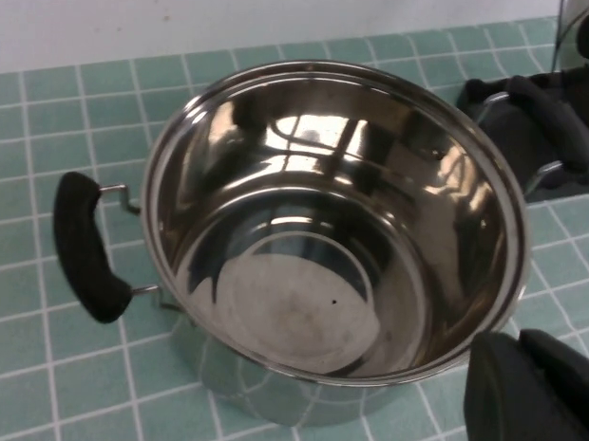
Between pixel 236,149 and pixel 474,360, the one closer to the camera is pixel 474,360.
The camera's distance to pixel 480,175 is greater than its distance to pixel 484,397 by 277 millimetres.
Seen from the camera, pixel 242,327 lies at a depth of 415 millimetres.
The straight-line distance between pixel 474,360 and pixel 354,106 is 324 millimetres.
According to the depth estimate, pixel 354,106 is 413 millimetres from the camera.
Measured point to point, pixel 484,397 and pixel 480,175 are 297 millimetres apart.
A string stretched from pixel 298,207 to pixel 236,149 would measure 79 millimetres.
